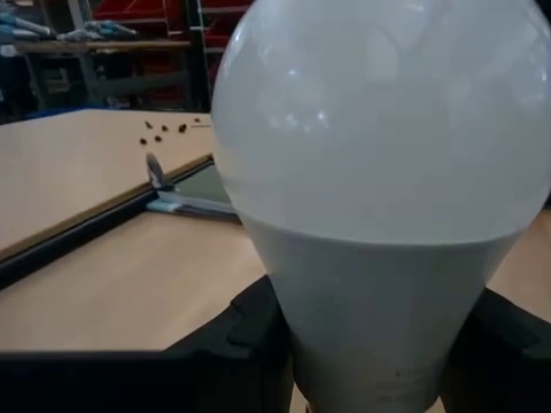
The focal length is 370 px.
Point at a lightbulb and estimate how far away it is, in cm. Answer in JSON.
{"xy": [385, 172], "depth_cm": 5.3}
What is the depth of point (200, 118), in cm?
104.7
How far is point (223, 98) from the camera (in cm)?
6.3
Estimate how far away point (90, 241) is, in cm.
40.6
